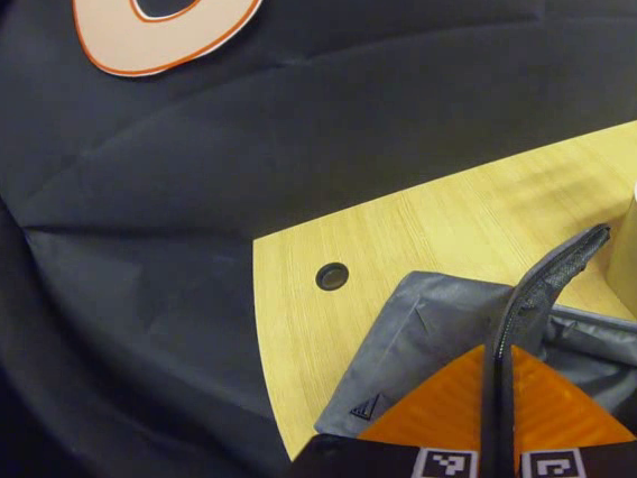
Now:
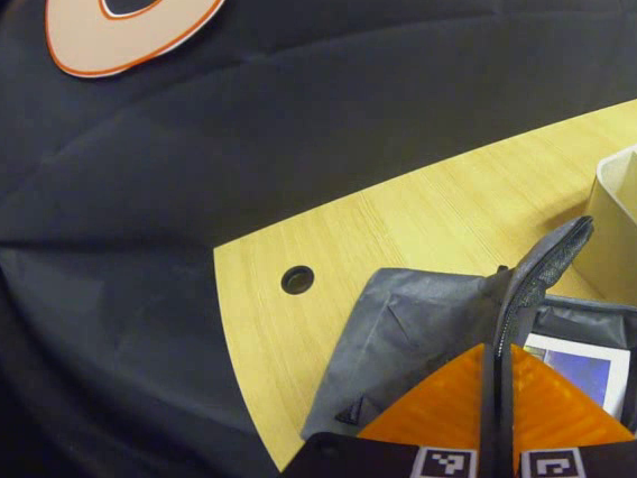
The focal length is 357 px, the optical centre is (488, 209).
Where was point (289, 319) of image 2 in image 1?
[320, 313]
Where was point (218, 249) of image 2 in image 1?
[257, 241]
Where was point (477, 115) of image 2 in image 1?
[521, 120]
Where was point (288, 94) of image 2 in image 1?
[328, 97]
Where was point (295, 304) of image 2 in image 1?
[327, 300]
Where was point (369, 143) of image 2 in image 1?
[410, 145]
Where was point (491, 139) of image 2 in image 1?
[535, 145]
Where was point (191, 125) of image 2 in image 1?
[231, 124]
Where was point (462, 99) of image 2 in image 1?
[506, 104]
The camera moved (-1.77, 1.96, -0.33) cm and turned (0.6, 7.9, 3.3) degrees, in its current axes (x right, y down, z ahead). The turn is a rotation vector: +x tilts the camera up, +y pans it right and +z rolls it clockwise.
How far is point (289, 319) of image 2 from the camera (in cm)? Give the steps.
Match in image 1: (320, 313)
Lens distortion: too large to triangulate
Estimated depth ≈ 44.0 cm
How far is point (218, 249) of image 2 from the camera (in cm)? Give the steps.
Match in image 1: (257, 241)
Lens distortion: too large to triangulate
Estimated depth ≈ 51.4 cm
